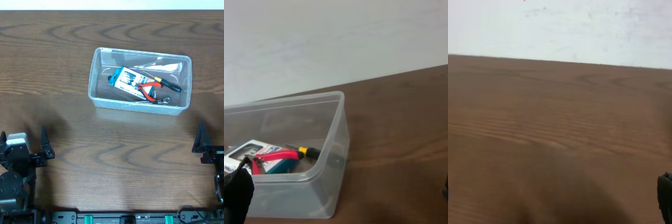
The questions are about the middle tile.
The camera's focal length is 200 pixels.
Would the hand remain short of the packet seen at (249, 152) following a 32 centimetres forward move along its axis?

no

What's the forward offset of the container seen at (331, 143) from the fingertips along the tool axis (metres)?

approximately 0.134 metres

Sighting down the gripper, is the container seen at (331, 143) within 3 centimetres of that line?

no

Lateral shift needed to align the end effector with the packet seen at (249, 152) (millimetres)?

181 millimetres to the left

